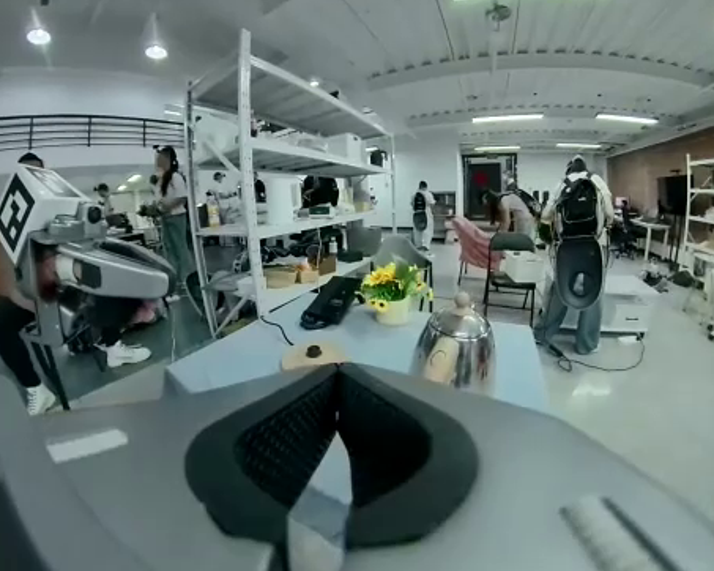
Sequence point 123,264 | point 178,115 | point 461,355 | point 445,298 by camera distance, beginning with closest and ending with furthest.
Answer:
point 123,264 < point 461,355 < point 445,298 < point 178,115

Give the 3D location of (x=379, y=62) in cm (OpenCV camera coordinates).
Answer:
(32.4, -270.9, 217.5)

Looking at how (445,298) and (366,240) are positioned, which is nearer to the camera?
(366,240)

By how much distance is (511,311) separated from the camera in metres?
2.205

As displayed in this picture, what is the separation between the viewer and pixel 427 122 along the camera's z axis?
4.039 m

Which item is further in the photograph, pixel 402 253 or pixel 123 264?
pixel 402 253

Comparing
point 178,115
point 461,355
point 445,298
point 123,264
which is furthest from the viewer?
point 178,115

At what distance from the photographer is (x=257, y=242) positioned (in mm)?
1032

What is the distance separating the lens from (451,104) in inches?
135.83

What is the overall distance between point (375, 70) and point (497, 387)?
3.560 m

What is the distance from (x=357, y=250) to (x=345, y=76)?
7.190 ft

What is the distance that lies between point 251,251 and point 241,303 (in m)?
0.349

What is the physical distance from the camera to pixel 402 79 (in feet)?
7.974

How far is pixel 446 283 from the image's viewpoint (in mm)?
3175

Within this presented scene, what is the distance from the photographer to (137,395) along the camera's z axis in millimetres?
942

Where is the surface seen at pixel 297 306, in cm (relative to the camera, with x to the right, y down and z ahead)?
(-22.1, 8.2, 87.3)

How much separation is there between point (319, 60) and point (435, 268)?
3.291 m

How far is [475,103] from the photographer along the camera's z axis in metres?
3.290

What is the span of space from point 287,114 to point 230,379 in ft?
6.103

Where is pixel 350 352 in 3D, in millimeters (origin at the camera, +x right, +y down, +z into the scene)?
(-15, 171, 605)

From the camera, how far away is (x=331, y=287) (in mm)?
817

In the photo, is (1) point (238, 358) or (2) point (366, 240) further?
(2) point (366, 240)

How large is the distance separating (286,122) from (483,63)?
8.139 feet
